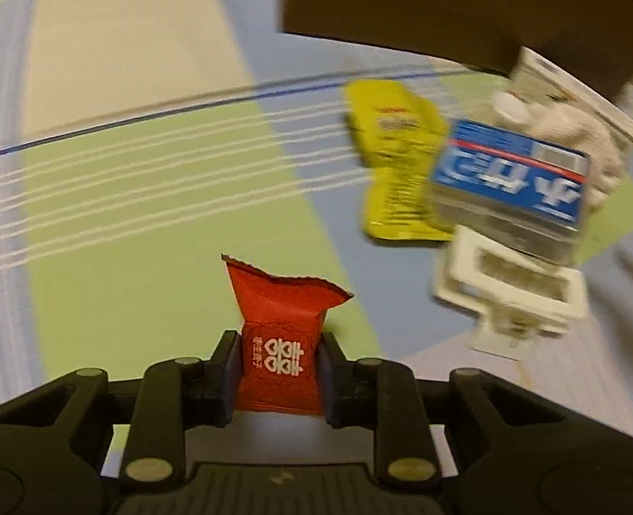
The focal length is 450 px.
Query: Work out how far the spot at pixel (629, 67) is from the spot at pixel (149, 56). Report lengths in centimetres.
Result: 41.1
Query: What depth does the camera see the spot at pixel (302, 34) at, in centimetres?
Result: 29.4
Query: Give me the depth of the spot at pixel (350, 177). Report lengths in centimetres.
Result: 24.9
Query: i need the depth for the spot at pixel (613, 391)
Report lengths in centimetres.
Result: 22.2
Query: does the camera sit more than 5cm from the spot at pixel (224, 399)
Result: Yes
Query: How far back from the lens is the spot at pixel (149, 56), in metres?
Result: 0.256
